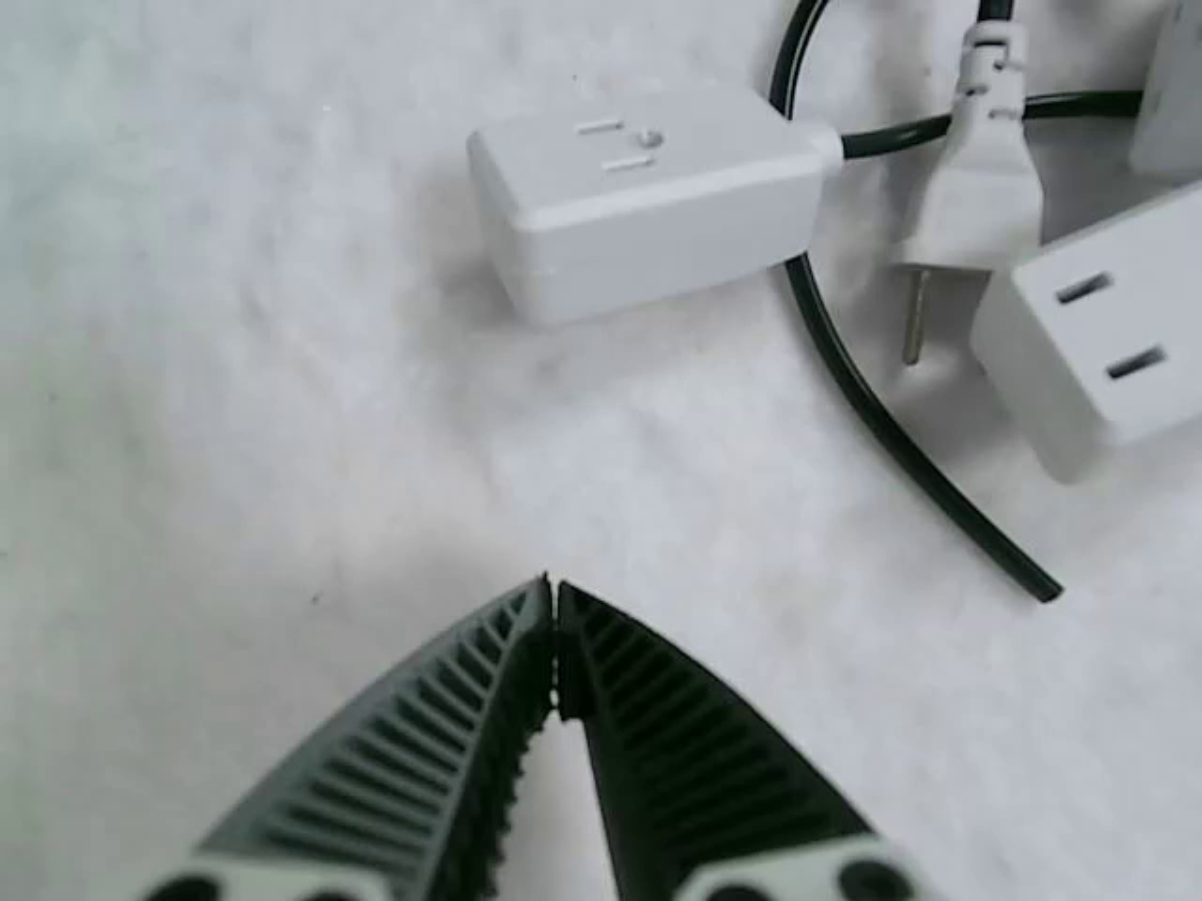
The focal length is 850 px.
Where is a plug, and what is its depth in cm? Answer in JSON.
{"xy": [615, 205], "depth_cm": 10.9}
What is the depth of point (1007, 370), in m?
0.113
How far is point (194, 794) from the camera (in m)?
0.130
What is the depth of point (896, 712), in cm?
12.5
